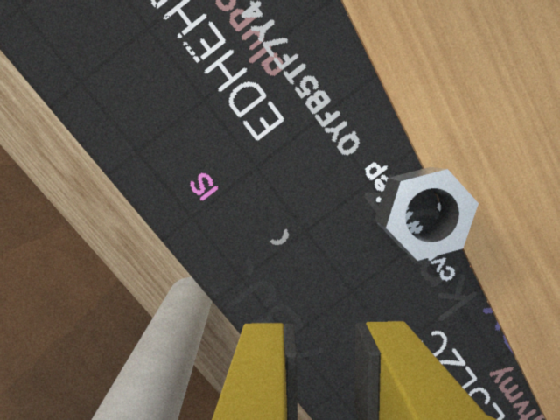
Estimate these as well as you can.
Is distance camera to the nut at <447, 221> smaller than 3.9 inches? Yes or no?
no
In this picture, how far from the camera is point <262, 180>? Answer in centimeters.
14.2
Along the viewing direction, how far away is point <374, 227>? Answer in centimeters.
14.6
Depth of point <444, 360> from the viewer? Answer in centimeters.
15.5
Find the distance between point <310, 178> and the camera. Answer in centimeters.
14.2
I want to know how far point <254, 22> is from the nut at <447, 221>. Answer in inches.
3.5
